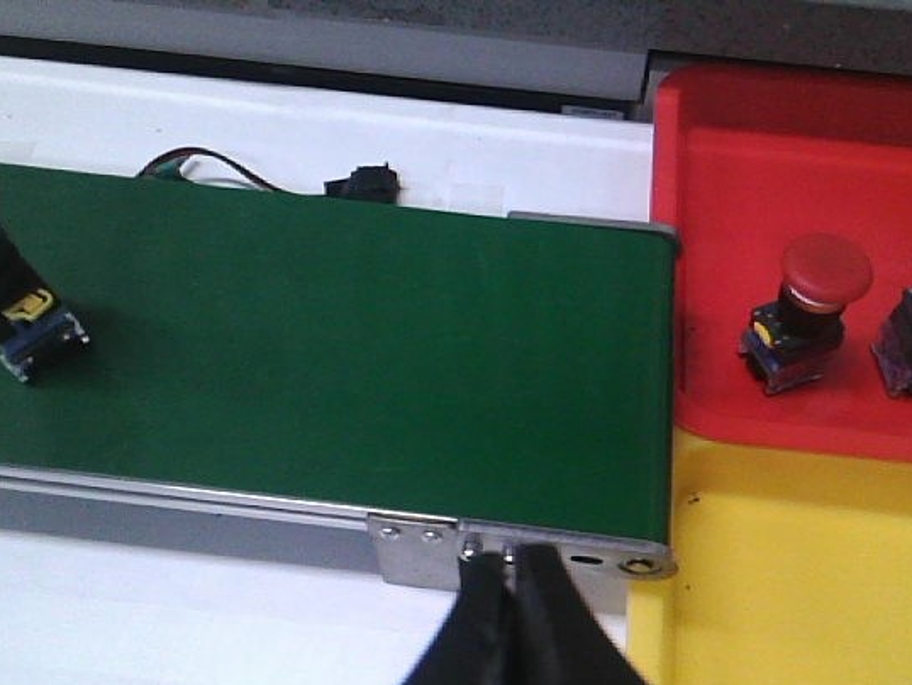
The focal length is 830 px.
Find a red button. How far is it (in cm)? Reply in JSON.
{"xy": [826, 270], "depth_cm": 35.1}
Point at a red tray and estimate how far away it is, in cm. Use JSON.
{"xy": [773, 156], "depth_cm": 49.9}
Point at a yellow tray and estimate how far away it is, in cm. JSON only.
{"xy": [848, 631], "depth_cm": 34.8}
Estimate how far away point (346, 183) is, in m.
0.464
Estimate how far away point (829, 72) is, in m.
0.474
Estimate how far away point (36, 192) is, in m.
0.380
